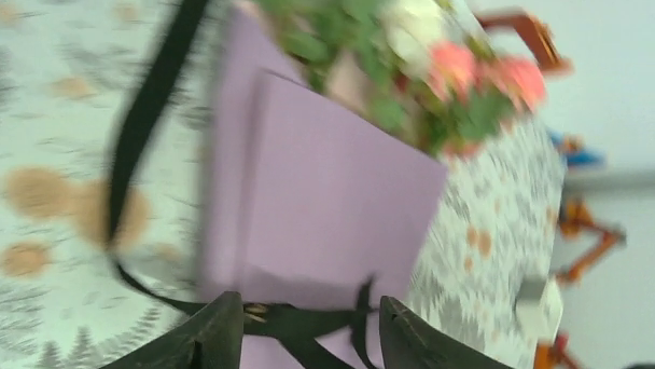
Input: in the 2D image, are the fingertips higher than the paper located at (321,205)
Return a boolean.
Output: false
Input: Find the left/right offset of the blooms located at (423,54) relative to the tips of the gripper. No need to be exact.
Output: right: 10 centimetres
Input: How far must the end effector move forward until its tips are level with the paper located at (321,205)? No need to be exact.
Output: 17 centimetres
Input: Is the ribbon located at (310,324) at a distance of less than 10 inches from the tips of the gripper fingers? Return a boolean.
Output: true
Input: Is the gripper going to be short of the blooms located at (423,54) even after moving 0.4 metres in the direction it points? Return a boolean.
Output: false
